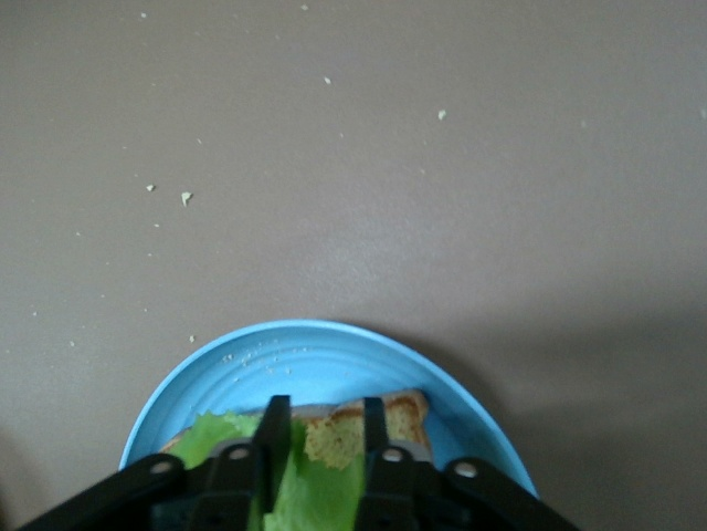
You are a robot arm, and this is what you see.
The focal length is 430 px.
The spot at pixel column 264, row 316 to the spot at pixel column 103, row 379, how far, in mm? Approx. 113 millimetres
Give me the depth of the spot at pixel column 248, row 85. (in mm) Approx. 232 millimetres
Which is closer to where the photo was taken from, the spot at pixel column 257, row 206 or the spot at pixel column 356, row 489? The spot at pixel column 356, row 489
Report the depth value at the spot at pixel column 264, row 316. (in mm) Approx. 223 millimetres
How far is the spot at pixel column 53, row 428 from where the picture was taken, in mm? Approx. 260 millimetres
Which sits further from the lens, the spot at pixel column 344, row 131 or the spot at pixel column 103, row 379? The spot at pixel column 103, row 379
